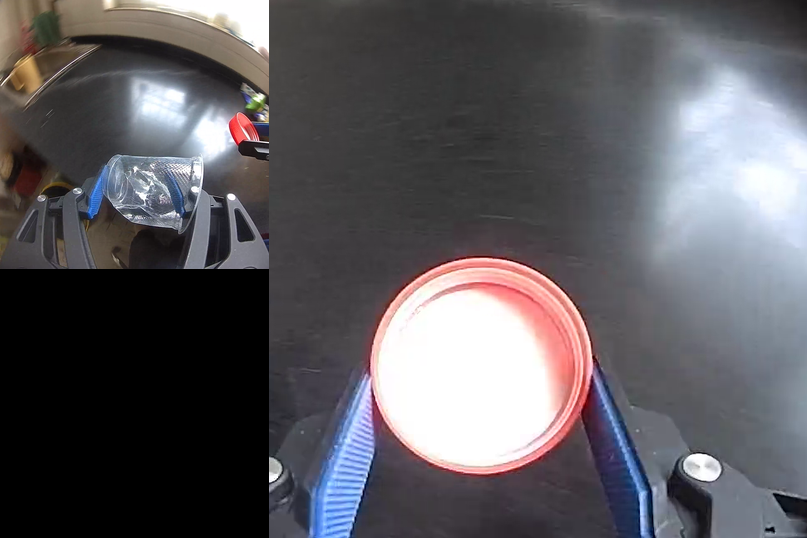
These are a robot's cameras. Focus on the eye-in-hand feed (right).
**Question:** Please work out how wide the round red lid at pixel x=480, y=367 is. Give it in mm. No need to be exact.
**Answer:** ~53 millimeters

**Question:** For this image, determine the depth of the round red lid at pixel x=480, y=367. Give it in mm. No need to be exact.
**Answer:** ~120 millimeters

